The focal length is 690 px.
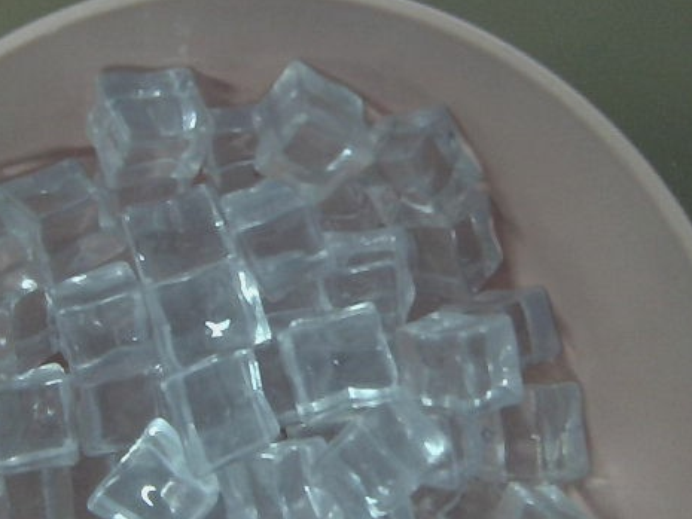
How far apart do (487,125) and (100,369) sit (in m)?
0.11

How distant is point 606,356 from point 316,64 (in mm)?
101

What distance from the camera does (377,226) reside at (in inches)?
6.93

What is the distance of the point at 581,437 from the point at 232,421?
89 millimetres

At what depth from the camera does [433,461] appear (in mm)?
169

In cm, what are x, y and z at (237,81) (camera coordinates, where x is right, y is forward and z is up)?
(-2.6, 16.4, 4.3)

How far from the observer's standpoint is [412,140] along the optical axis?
0.17 m

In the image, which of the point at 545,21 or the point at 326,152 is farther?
the point at 545,21

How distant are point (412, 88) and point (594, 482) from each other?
0.11 meters

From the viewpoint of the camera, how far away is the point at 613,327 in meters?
0.17

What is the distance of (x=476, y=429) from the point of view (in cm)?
17.7

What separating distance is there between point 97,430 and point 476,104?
4.78 inches

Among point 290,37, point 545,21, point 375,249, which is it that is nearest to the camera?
point 290,37

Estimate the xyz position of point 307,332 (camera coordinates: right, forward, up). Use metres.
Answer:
(-0.010, 0.170, -0.018)

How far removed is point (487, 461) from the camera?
0.18m

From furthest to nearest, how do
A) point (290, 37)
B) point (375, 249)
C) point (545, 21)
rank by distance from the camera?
1. point (545, 21)
2. point (375, 249)
3. point (290, 37)

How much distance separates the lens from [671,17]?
0.803ft

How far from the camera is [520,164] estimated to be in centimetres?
16.8

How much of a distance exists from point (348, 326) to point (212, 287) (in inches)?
1.39

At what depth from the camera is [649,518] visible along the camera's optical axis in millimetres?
168

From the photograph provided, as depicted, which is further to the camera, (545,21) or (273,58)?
(545,21)

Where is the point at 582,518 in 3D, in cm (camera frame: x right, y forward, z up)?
(5.8, 17.5, -6.4)

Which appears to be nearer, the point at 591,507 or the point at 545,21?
the point at 591,507
